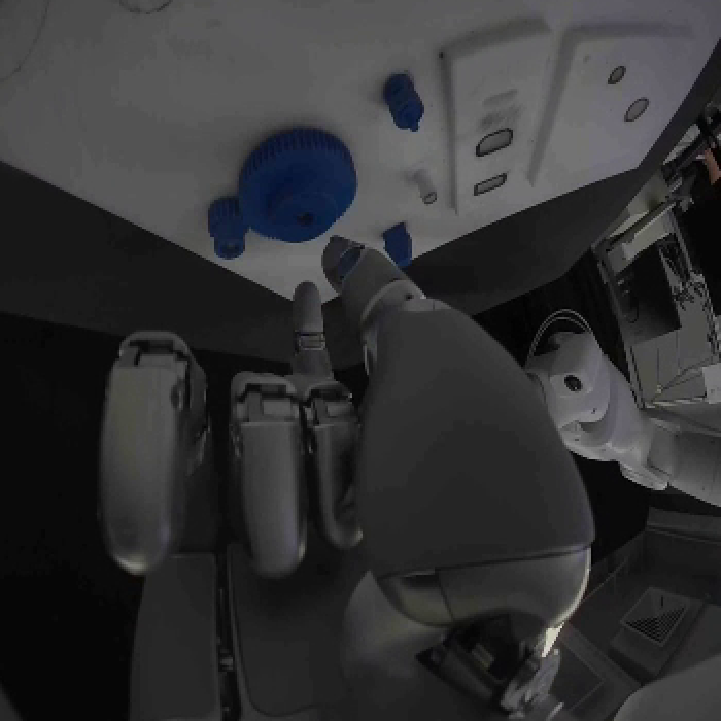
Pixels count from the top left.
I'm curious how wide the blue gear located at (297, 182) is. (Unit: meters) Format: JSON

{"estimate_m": 0.055}

